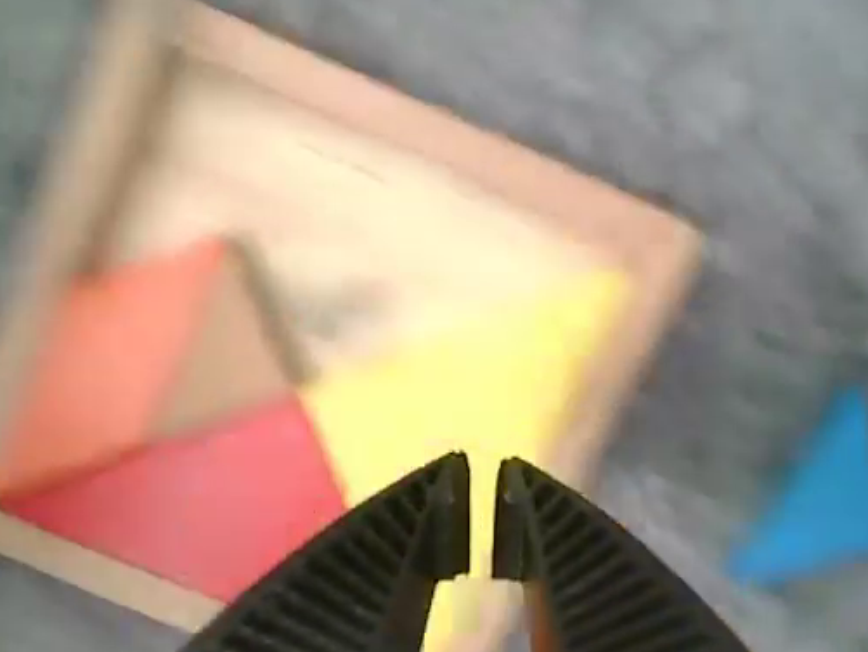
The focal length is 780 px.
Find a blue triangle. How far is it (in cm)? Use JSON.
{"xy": [829, 519], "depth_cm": 16.3}
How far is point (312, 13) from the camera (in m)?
0.15
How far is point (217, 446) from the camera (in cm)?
16.0
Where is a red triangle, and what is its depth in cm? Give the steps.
Location: (205, 510)
Edge pixels: (149, 447), (197, 590)
Size in pixels = sqrt((197 - 149)^2 + (590 - 447)^2) = 151 px
Real size ≈ 3.2 cm
Distance = focal length * real size / size in pixels = 780 * 3.2 / 151 = 16.5 cm
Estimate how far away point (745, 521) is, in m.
0.17
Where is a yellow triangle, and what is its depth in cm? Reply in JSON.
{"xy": [485, 389], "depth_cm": 15.9}
